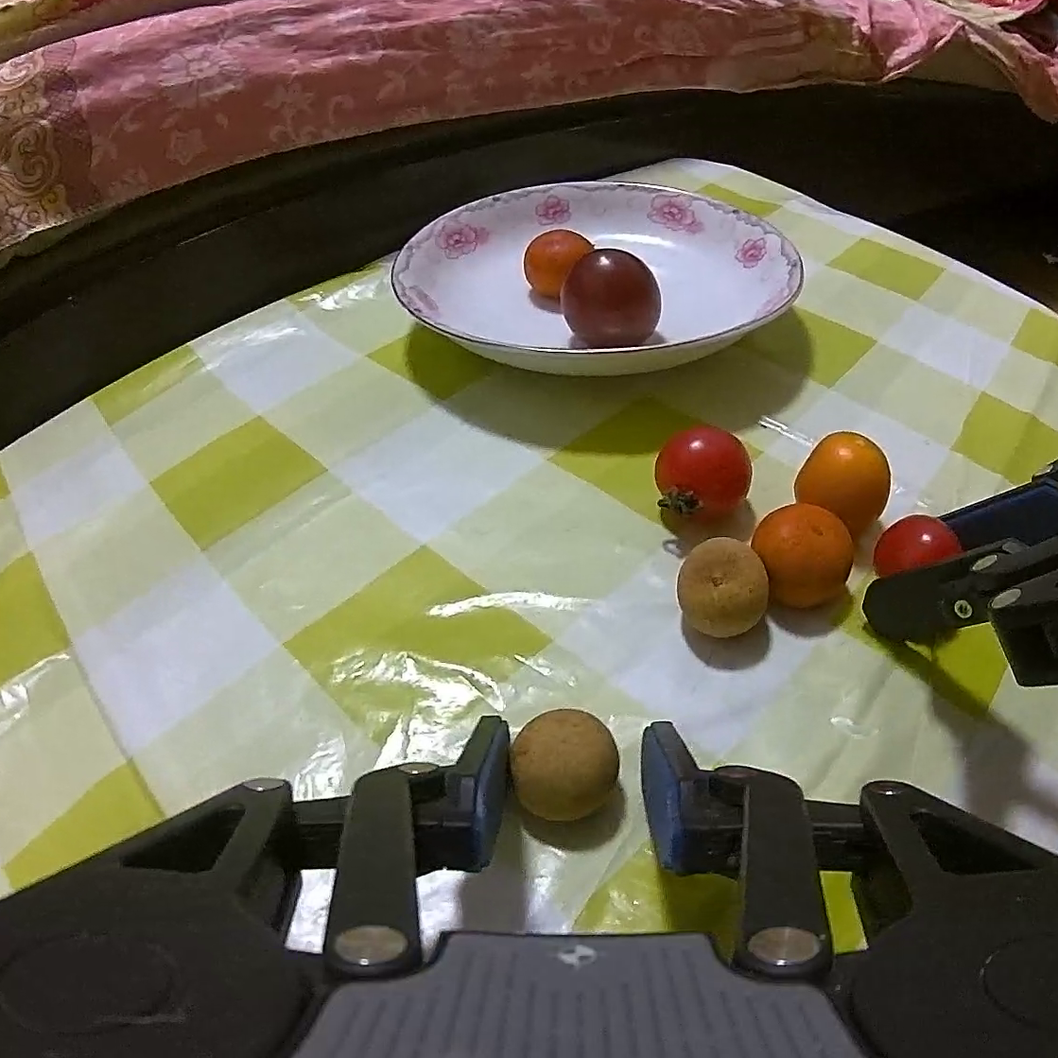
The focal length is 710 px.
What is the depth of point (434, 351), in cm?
29.0
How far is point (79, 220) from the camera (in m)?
0.25
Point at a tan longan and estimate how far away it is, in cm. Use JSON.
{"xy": [563, 765], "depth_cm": 14.3}
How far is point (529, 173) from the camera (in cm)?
37.7
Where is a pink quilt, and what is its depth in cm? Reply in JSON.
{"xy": [382, 40], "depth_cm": 28.8}
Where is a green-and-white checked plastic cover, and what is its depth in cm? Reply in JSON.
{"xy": [212, 522], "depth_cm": 22.1}
